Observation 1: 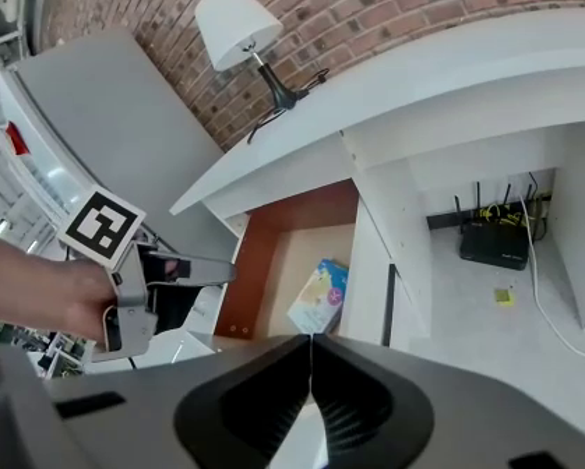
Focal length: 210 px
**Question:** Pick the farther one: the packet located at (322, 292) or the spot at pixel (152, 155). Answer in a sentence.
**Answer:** The spot at pixel (152, 155) is farther.

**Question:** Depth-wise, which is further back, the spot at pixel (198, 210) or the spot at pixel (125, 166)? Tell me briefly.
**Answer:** Probably the spot at pixel (198, 210).

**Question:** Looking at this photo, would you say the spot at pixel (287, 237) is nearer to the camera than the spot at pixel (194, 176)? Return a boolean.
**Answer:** True

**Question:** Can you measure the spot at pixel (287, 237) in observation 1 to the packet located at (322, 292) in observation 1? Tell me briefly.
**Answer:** Around 20.0 centimetres.

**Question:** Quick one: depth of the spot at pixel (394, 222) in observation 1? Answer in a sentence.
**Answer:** It's about 34.3 centimetres away.

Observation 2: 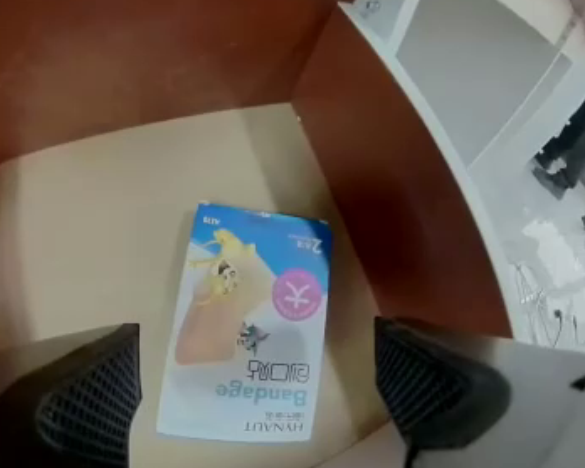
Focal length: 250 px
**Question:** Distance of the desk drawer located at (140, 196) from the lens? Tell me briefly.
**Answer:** Estimated at 15.0 centimetres.

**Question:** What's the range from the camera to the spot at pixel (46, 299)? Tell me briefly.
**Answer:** Maybe 11.7 centimetres.

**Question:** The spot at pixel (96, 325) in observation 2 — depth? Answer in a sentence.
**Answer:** I'd say 12.6 centimetres.

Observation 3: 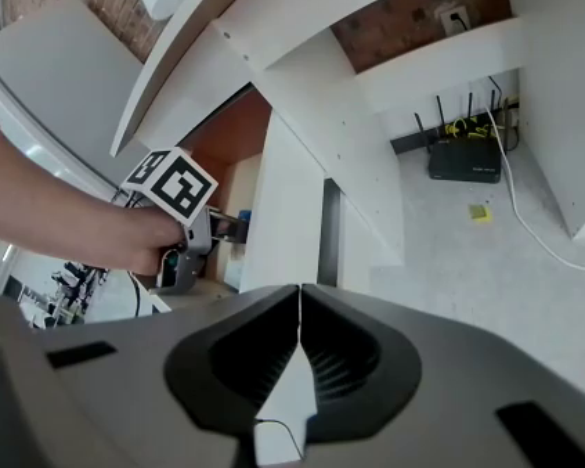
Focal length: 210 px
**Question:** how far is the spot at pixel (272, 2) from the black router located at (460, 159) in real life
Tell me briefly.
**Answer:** approx 75.5 centimetres

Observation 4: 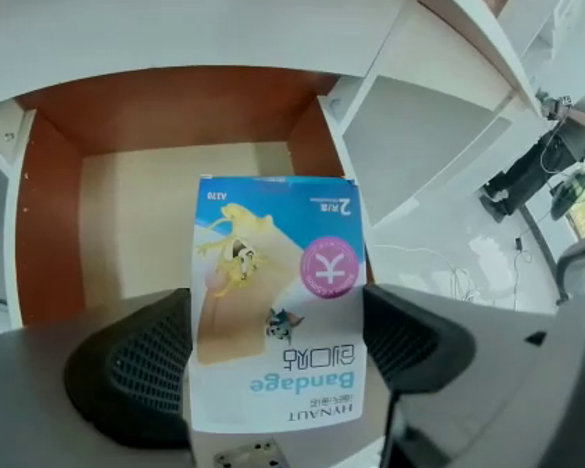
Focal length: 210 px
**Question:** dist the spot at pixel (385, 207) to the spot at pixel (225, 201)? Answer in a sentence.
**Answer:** It's about 81.2 centimetres.

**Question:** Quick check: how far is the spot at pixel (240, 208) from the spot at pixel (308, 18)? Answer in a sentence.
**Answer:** It's about 11.9 centimetres.

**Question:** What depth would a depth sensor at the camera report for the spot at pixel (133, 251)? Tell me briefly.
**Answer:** Close to 19.4 centimetres.

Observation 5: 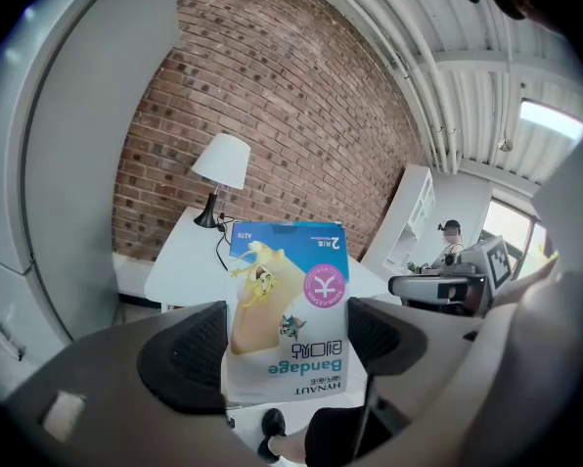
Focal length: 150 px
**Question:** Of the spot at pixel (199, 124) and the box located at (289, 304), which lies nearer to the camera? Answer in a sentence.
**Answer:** The box located at (289, 304) is nearer the lens.

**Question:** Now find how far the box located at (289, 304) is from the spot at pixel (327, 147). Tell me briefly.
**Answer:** Best guess: 105.8 centimetres.

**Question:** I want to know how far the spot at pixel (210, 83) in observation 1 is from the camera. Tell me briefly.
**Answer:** Maybe 76.4 centimetres.

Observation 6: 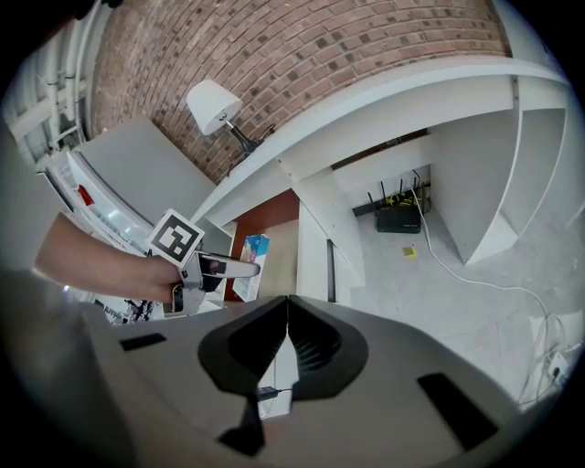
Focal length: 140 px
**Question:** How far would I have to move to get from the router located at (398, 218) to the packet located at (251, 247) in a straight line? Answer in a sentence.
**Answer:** They're about 81.4 centimetres apart.

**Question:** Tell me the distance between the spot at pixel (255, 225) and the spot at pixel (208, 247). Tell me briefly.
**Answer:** ~43.6 centimetres

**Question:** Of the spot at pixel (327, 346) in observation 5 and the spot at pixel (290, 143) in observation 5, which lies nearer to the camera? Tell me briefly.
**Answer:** Going with the spot at pixel (327, 346) in observation 5.

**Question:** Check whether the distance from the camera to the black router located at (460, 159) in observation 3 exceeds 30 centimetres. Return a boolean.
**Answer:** True

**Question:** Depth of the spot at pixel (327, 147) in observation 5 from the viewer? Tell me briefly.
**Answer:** 90.1 centimetres from the camera.

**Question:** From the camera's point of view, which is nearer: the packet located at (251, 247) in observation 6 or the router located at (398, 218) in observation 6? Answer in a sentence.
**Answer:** It's the packet.

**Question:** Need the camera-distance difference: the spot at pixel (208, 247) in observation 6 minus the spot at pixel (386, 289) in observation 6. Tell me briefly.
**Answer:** Looks like 18.0 centimetres.

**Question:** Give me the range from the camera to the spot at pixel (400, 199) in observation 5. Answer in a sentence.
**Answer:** The depth is 140.9 centimetres.

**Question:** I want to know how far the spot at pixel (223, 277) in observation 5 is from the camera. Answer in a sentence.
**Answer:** It's 35.0 centimetres away.

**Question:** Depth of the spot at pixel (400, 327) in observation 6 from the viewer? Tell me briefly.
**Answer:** Roughly 5.2 centimetres.

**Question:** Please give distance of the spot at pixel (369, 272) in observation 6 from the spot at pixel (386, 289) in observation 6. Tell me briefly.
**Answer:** 12.6 centimetres

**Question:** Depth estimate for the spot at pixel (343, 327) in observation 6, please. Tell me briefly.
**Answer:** Looks like 6.0 centimetres.

